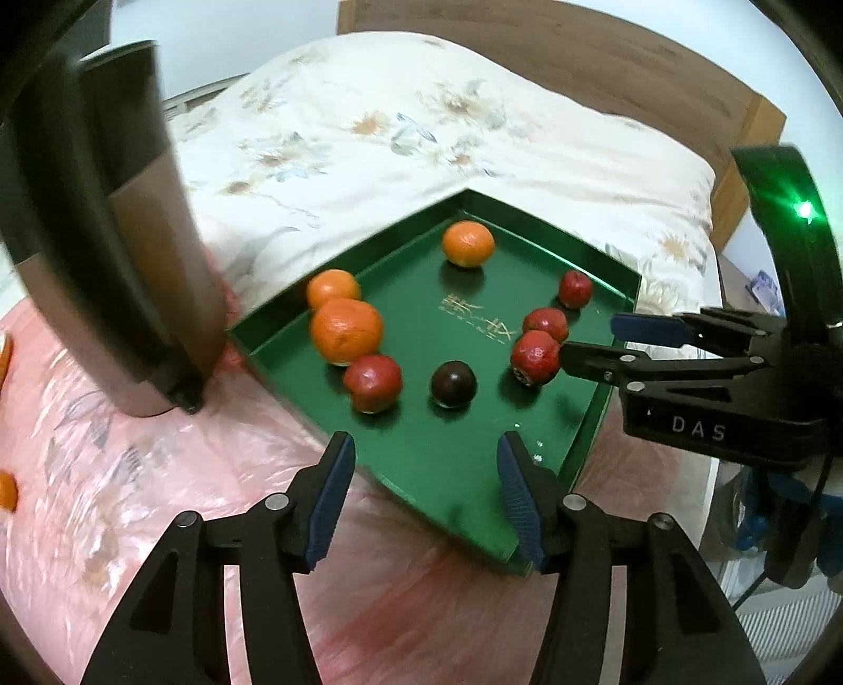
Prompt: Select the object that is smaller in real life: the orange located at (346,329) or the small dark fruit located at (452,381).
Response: small dark fruit

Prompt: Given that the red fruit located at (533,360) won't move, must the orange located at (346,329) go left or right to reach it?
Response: right

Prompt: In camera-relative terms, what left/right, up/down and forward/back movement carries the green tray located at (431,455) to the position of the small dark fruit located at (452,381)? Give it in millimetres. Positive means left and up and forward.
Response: (-12, 42, 4)

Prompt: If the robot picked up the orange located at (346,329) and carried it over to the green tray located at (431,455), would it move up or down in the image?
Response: down

